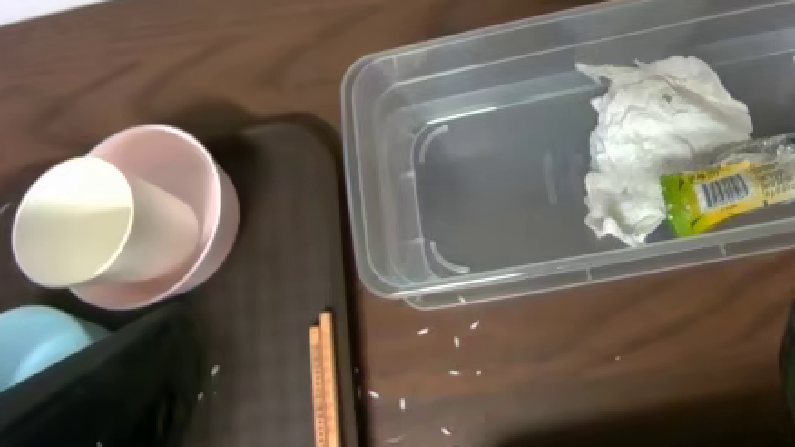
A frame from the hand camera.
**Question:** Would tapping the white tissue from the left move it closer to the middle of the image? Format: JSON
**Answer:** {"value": "no"}

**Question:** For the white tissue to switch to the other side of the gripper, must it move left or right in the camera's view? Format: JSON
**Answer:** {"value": "left"}

